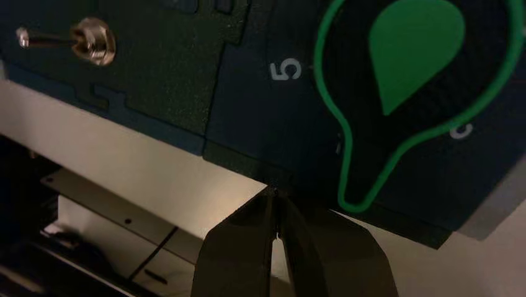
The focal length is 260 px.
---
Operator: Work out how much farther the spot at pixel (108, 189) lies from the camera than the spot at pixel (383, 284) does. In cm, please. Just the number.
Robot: 18.3
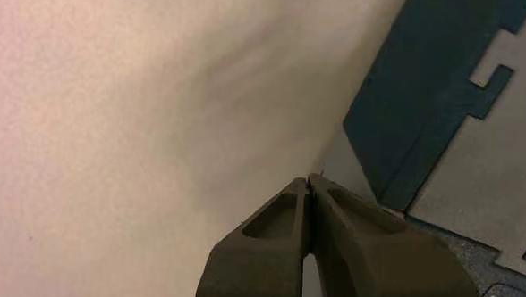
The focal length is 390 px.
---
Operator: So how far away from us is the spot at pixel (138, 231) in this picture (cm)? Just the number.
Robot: 23.9
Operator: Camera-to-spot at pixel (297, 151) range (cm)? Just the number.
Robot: 21.4
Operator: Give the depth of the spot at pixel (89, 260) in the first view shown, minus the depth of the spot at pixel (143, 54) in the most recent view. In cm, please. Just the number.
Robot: 12.3
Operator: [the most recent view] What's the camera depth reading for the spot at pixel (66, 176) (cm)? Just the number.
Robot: 22.6
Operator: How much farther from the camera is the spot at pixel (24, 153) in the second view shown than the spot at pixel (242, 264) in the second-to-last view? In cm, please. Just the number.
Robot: 15.1
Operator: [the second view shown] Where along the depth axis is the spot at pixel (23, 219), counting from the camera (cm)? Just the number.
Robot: 23.8
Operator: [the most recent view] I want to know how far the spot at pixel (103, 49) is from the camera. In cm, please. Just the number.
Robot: 19.6
